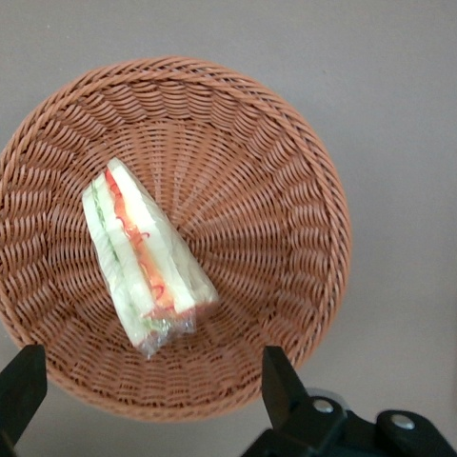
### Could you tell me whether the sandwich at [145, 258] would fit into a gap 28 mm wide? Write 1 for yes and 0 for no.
0

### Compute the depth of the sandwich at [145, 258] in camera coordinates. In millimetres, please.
Roughly 243 mm

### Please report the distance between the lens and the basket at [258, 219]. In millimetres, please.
Roughly 326 mm

